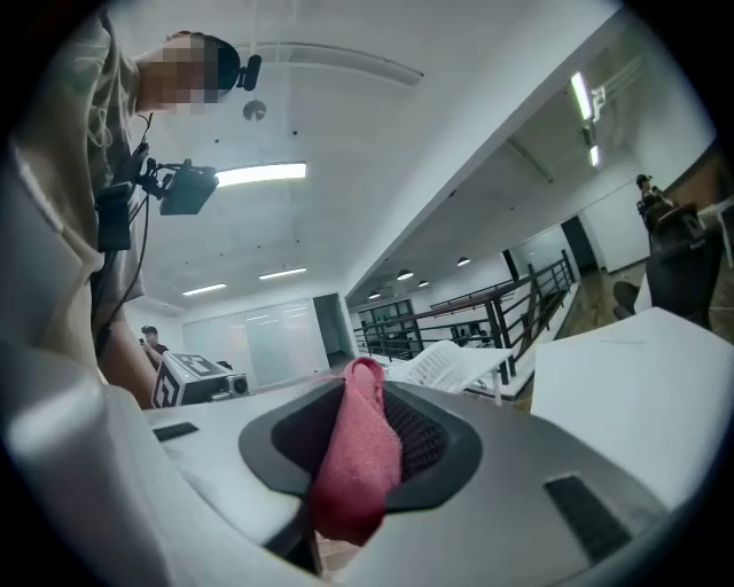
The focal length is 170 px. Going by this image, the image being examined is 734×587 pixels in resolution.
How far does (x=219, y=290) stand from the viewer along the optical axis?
4.412 meters

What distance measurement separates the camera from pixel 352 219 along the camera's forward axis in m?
3.746

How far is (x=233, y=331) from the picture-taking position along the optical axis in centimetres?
436.9

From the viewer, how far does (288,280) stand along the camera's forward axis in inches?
199.85

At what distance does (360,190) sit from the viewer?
3047 millimetres

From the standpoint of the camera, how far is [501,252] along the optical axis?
213.60 inches

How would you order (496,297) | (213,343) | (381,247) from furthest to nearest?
1. (213,343)
2. (381,247)
3. (496,297)

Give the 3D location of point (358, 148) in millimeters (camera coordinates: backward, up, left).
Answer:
(-2150, 2155, 118)

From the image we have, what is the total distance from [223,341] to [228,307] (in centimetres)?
102.7

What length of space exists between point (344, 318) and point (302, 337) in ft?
4.682

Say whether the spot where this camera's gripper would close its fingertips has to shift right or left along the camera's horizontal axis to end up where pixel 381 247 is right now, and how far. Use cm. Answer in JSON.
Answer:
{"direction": "right", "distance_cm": 26.5}

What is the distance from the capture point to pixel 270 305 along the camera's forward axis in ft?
15.870

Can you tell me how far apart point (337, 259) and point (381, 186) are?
332.2 cm

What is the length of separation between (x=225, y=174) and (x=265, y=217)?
6.697 ft

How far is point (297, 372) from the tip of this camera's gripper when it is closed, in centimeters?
550.5

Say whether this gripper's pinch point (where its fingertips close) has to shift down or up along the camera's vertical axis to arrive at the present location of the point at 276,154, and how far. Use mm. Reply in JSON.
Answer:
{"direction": "up", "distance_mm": 1988}

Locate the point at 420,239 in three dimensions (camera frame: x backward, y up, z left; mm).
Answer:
(-5269, 1697, -1733)

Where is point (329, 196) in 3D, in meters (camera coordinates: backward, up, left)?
(-3.069, 1.854, 0.710)

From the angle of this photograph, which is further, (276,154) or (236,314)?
(236,314)

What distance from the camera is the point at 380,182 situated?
2.435 meters

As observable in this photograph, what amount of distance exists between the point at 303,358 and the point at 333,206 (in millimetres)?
4214

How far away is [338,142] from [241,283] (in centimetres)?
474.4

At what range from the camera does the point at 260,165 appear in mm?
1327

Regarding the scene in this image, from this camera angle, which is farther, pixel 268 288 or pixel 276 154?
pixel 268 288

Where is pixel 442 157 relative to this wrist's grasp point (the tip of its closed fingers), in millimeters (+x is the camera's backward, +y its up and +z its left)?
(-1252, 1371, -750)

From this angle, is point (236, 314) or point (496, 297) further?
point (236, 314)

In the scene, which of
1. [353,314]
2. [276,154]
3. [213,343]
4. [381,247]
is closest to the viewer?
[276,154]
